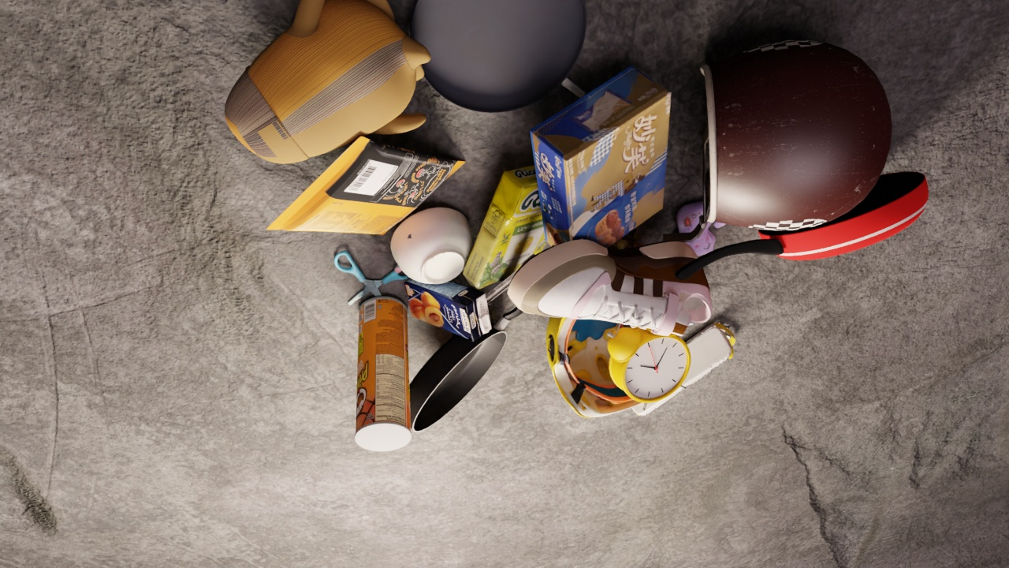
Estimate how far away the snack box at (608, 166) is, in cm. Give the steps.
Edges: (607, 80), (607, 246)
Real size across the line of sight ~ 20.2 cm
Size in pixels = 246 - 80 = 166 px
Focal length ~ 720 px
Depth = focal length * real size / size in pixels = 720 * 20.2 / 166 = 87.6 cm
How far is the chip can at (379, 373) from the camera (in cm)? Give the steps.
Edges: (383, 296), (383, 452)
Real size across the line of sight ~ 22.1 cm
Size in pixels = 452 - 296 = 156 px
Depth = focal length * real size / size in pixels = 720 * 22.1 / 156 = 102.0 cm
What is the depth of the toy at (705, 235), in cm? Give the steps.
Edges: (677, 212), (714, 249)
Real size across the line of sight ~ 7.6 cm
Size in pixels = sqrt((714 - 677)**2 + (249 - 212)**2) = 52 px
Depth = focal length * real size / size in pixels = 720 * 7.6 / 52 = 105.2 cm
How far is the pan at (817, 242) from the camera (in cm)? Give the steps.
Edges: (680, 279), (921, 172)
Real size across the line of sight ~ 34.4 cm
Size in pixels = sqrt((921 - 680)**2 + (279 - 172)**2) = 264 px
Depth = focal length * real size / size in pixels = 720 * 34.4 / 264 = 93.8 cm
